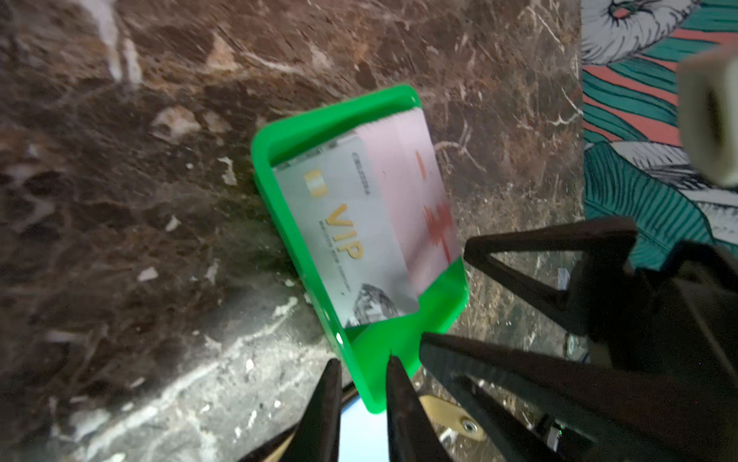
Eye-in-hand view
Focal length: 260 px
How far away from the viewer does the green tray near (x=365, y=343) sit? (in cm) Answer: 15.9
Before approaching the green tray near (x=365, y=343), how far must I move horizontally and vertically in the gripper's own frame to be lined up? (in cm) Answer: right: 0.4; down: 4.5
